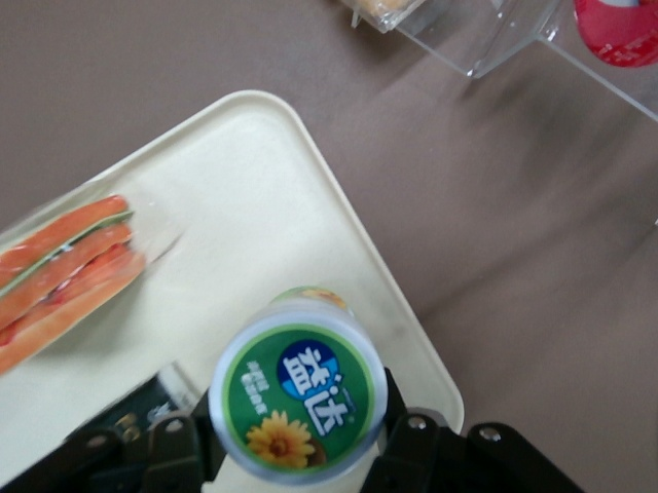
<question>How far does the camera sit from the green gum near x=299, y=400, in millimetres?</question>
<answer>around 119 mm</answer>
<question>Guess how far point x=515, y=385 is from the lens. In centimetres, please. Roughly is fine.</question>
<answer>around 27 cm</answer>
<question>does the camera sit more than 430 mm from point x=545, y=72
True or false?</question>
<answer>false</answer>
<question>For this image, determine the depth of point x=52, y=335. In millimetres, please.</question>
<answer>around 186 mm</answer>
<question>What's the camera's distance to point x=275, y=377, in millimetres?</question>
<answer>around 119 mm</answer>
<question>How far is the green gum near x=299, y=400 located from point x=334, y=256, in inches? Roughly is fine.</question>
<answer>around 6 in</answer>
